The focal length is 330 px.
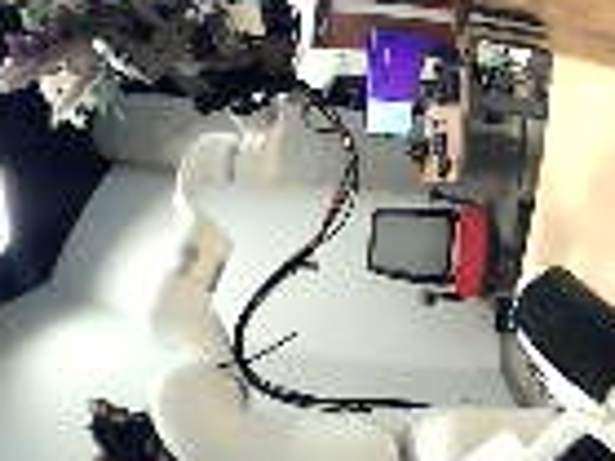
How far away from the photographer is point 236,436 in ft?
1.08

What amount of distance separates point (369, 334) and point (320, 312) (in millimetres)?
354

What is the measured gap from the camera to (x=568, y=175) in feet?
1.56

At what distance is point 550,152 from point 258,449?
2.252 ft

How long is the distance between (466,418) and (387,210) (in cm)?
177.9

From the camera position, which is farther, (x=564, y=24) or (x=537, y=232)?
(x=537, y=232)

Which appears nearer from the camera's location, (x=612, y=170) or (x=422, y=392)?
(x=612, y=170)

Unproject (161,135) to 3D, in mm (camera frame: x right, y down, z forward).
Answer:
(-1320, -803, 2824)

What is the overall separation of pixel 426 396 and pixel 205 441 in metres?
1.88

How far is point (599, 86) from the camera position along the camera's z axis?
0.37 meters

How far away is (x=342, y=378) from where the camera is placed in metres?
1.97

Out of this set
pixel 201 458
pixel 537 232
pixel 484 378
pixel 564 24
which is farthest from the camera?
pixel 484 378

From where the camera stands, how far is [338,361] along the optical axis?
2.04 meters

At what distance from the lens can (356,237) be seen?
263.3 cm

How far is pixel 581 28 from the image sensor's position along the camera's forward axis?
0.22 m

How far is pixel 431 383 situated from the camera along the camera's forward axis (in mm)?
1884

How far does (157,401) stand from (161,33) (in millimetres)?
365

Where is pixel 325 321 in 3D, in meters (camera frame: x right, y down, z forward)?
(0.106, 0.604, 2.215)

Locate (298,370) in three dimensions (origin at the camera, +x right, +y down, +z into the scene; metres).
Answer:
(-0.072, 0.860, 2.027)

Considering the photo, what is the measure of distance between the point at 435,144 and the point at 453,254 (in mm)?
706

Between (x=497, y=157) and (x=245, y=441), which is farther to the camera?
(x=497, y=157)

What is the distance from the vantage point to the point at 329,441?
0.34 meters

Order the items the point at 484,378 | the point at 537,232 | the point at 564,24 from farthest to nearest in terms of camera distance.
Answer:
the point at 484,378 → the point at 537,232 → the point at 564,24
